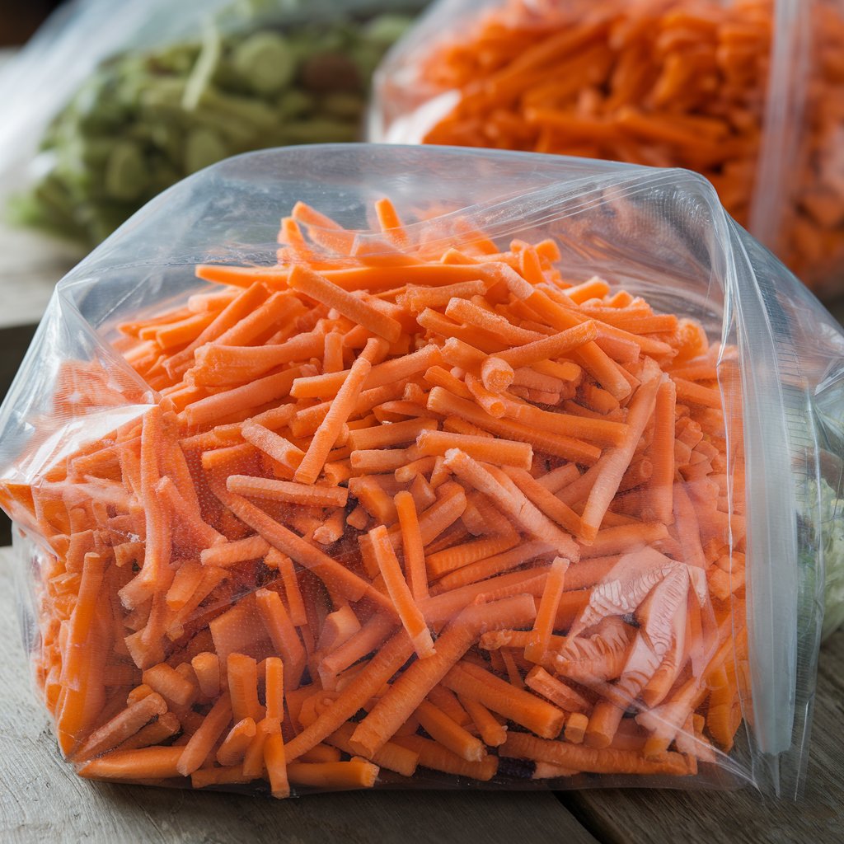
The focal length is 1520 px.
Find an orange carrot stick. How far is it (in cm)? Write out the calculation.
Position in the image: (400, 593)
Edge pixels: (374, 530), (428, 655)
Span in pixels = sqrt((428 - 374)^2 + (655 - 530)^2) = 136 px
Actual span: about 5.0 cm
Depth = focal length * actual span / span in pixels = 1520 * 5.0 / 136 = 55.9 cm
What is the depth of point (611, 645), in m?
0.571
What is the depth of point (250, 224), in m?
0.666
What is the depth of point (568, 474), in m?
0.576
